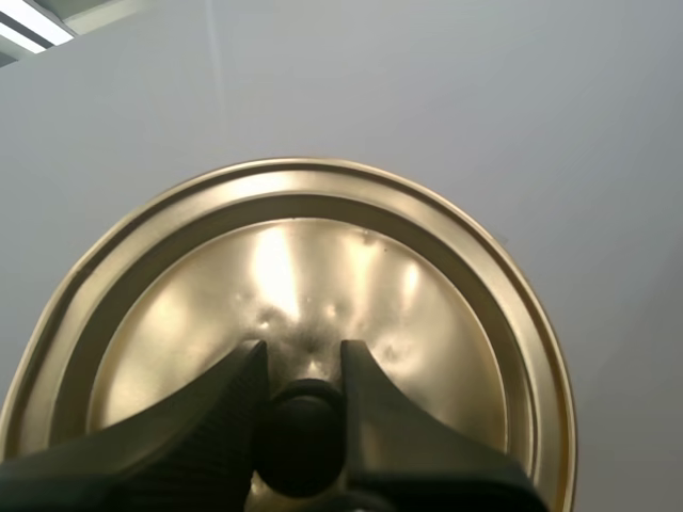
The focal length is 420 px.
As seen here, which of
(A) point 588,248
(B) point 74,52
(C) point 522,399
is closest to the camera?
(C) point 522,399

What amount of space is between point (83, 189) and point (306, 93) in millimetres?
195

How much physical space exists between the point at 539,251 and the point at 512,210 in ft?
0.167

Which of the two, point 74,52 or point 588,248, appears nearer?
point 74,52

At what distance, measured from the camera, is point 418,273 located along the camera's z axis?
144mm

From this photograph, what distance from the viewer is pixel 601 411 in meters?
0.454

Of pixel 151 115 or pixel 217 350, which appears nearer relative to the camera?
pixel 217 350

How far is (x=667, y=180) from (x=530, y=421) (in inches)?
15.63

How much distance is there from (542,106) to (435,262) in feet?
0.982

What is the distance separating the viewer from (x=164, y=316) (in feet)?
0.452

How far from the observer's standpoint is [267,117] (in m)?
0.342

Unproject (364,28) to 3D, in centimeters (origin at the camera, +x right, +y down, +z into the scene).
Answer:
(1.3, -19.0, 34.8)

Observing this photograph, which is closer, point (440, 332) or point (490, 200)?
point (440, 332)

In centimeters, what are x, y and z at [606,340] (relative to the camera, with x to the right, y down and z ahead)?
(27.2, 9.3, 43.4)

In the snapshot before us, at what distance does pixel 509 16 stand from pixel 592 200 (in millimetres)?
186

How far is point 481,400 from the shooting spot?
138mm

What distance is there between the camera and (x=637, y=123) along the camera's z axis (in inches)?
15.24

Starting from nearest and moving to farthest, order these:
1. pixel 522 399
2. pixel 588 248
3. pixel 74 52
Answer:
1. pixel 522 399
2. pixel 74 52
3. pixel 588 248

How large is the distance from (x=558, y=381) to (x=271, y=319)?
0.094 meters

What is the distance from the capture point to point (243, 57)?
34.4 cm

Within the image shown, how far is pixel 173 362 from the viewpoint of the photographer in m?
0.135

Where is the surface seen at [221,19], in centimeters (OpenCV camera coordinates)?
(-10.6, -19.4, 34.1)

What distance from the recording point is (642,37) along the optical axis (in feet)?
1.218
